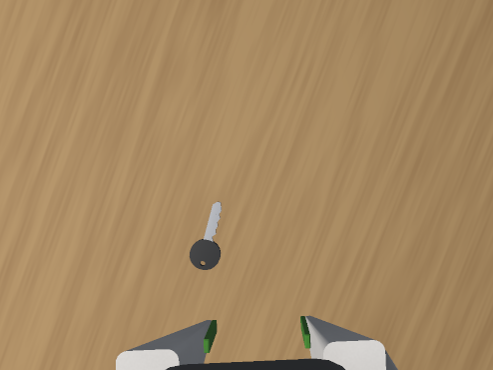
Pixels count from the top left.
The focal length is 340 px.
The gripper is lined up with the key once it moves 4 centimetres left and 2 centimetres up.
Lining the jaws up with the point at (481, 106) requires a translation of 17 centimetres right and 13 centimetres up.
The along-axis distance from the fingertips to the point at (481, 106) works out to 9 centimetres.
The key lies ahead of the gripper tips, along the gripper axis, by 9 centimetres.
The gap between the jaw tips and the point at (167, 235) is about 13 centimetres.
